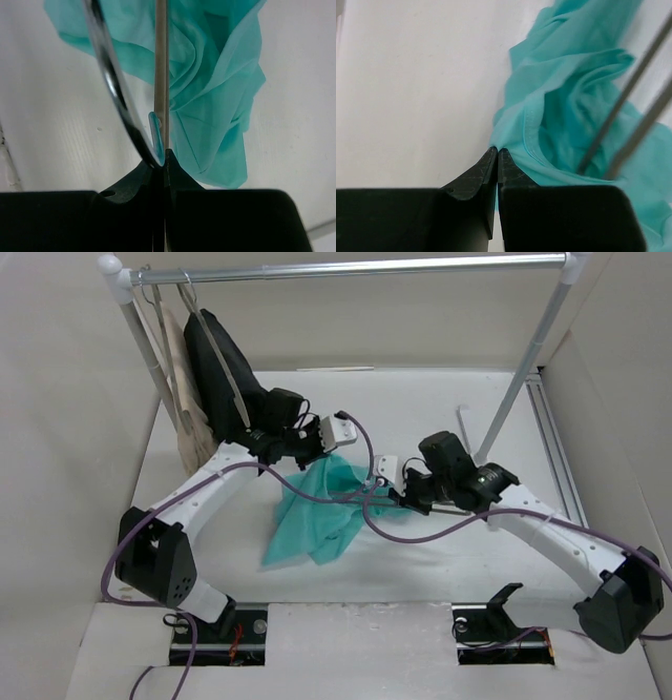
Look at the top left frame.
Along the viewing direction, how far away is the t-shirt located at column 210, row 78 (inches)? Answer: 8.8 in
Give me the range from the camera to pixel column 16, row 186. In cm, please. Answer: 26.4 cm
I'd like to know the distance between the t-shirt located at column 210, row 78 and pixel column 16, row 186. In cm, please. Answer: 27.7 cm
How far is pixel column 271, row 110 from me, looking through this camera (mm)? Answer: 311 mm
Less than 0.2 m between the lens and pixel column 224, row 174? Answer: Nope
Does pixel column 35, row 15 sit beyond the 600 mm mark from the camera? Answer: Nope
